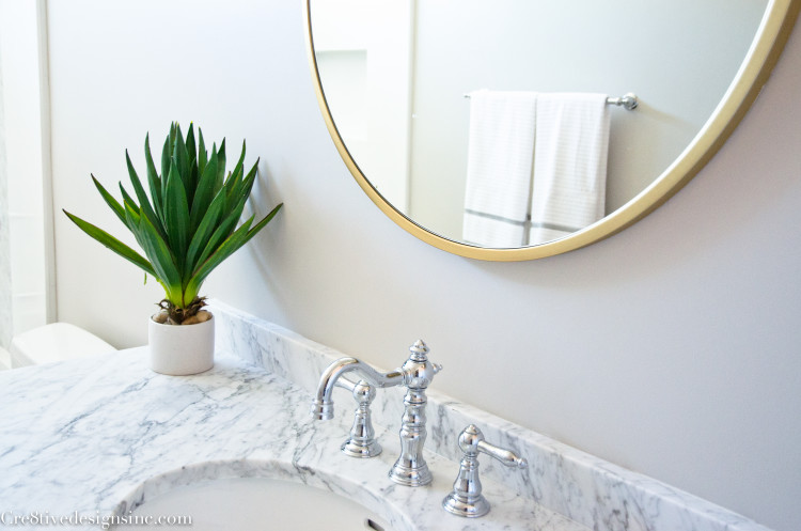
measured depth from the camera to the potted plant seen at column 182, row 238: 158.9 cm
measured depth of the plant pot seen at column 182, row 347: 160.9 cm
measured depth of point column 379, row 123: 143.3 cm
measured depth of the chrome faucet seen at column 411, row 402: 132.0 cm
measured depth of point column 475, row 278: 135.5 cm
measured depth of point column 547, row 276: 128.0 cm
